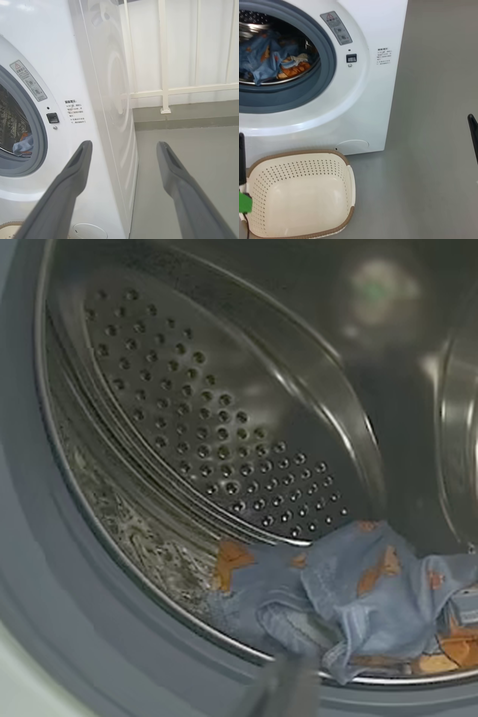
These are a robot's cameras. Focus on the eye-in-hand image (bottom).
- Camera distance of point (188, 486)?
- Close to 51.4 centimeters.
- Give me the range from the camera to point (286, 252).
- Maybe 49.6 centimeters.
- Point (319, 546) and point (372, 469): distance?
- It's about 8.8 centimeters.
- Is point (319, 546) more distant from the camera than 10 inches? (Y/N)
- Y
